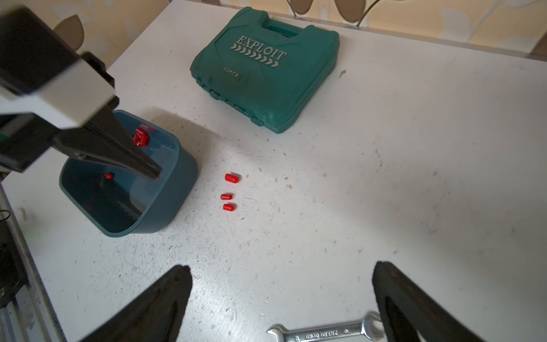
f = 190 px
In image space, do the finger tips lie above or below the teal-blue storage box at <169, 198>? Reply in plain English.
In the image, the finger tips are below the teal-blue storage box at <169, 198>.
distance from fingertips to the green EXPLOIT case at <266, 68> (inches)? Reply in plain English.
12.4 inches.
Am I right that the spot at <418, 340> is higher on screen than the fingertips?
No.
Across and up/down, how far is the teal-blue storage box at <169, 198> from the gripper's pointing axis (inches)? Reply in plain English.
Go 6.8 inches left and 3.4 inches down.
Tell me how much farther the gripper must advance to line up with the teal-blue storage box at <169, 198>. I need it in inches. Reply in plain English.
7.3 inches.
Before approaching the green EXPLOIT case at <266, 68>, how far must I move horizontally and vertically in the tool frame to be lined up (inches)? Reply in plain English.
Move the gripper 0.8 inches left and 3.3 inches up.
